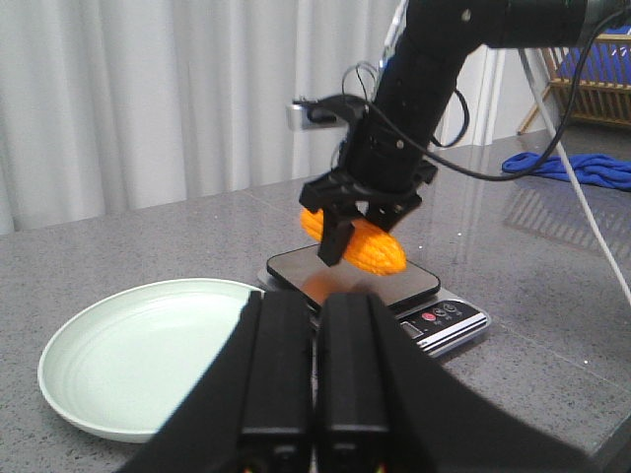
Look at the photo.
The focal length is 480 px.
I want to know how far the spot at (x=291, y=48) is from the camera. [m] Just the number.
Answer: 0.815
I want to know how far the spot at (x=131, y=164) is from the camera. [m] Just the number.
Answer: 0.727
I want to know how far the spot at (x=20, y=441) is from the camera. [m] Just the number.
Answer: 0.324
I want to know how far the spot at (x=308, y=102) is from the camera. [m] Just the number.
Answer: 0.394
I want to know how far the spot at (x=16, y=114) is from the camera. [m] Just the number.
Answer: 0.624
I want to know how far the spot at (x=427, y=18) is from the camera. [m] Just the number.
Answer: 0.326
